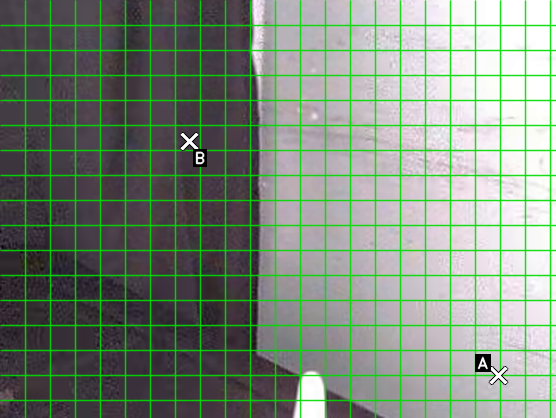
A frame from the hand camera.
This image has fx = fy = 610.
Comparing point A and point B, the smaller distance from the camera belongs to point A.
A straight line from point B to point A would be 51.4 cm long.
